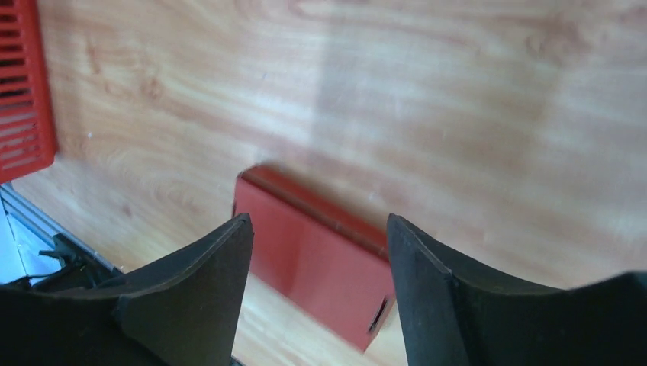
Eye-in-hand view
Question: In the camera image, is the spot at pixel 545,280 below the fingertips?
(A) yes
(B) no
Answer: A

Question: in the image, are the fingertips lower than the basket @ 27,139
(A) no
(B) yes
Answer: B

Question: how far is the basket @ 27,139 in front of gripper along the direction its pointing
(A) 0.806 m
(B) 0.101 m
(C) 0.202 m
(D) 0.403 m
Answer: C

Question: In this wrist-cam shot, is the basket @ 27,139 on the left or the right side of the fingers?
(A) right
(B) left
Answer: B

